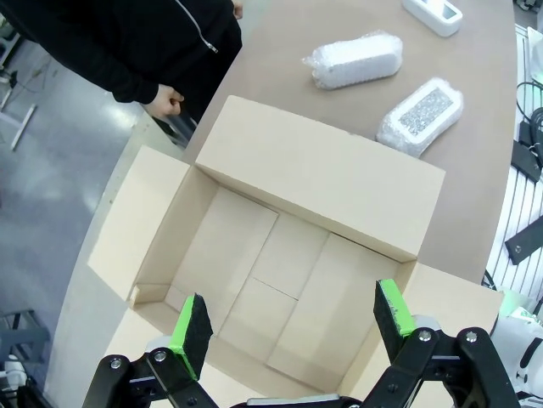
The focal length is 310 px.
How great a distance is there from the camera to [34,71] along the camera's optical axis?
237.3 cm

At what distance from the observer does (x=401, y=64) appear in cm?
52.3

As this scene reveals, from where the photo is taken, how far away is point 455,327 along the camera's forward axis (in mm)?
303

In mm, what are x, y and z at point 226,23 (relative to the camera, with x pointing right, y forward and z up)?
(-114, 680, 468)

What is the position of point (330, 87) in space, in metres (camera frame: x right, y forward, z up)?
(0.109, 0.531, 0.222)

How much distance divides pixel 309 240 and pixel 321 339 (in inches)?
6.33

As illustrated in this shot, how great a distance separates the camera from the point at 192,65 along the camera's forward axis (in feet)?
2.256

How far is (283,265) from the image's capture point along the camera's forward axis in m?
0.493

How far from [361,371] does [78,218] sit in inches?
78.10

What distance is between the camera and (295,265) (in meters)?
0.488

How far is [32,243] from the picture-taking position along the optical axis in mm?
1839

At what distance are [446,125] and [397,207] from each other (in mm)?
210

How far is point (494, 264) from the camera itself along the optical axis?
0.535m

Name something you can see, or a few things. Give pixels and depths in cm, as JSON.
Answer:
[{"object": "box", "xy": [323, 184], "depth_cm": 39.9}]

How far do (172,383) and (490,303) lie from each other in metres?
0.363

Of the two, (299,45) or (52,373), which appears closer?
(299,45)

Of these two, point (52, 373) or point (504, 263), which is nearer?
point (504, 263)

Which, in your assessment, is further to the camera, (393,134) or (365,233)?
(393,134)
